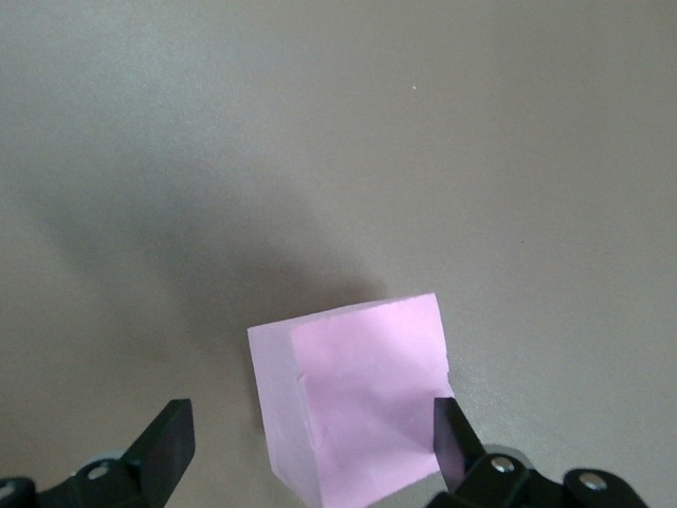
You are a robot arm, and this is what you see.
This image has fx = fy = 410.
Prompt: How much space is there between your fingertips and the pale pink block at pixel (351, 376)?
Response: Looks like 3.6cm.

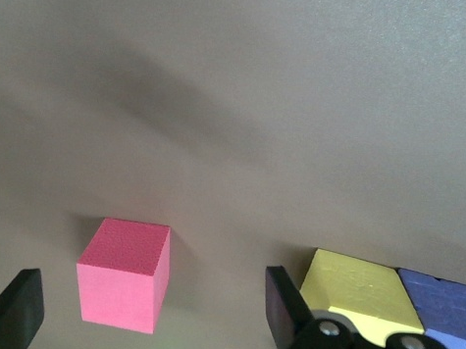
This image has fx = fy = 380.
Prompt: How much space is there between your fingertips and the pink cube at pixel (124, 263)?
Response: Looks like 11.7cm.

